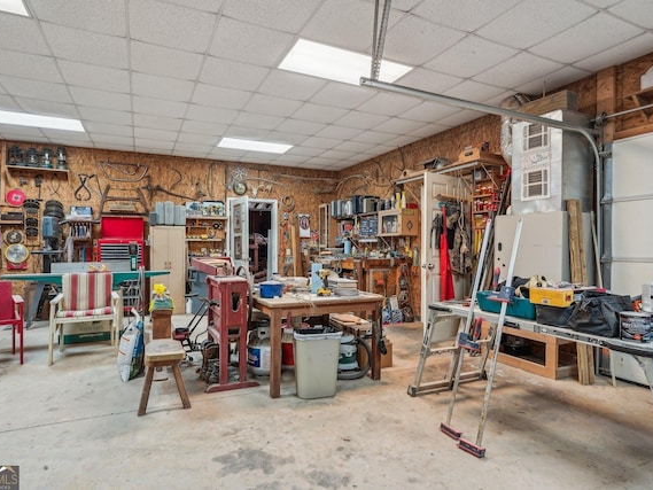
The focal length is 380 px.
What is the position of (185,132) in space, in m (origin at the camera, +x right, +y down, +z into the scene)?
(-2.21, -1.76, 5.91)

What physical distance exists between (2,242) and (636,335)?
8.21 meters

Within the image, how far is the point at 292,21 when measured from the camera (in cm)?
306

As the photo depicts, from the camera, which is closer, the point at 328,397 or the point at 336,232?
the point at 328,397

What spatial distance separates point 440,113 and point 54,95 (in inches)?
189

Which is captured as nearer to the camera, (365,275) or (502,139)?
(502,139)

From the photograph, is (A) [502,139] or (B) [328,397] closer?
(B) [328,397]

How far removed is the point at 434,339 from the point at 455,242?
2.48 meters

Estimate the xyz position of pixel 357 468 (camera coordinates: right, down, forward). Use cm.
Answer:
(17, 125, 215)

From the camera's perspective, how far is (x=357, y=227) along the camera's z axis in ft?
24.7

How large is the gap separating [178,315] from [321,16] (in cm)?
552

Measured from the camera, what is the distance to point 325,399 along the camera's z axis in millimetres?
3093

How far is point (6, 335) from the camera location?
5041mm

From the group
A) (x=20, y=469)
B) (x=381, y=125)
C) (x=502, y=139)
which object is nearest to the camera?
(x=20, y=469)

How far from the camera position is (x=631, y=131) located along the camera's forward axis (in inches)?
145

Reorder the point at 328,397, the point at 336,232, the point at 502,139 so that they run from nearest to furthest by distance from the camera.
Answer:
the point at 328,397 < the point at 502,139 < the point at 336,232

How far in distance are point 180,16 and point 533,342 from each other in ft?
15.4

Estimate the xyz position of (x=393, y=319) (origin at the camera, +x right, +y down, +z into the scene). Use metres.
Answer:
(1.08, 1.22, 6.28)

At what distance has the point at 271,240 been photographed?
8260mm

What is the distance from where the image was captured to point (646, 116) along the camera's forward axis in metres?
3.66

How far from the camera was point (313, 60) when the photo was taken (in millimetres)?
3750

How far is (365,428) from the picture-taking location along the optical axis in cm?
262

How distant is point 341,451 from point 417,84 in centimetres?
374
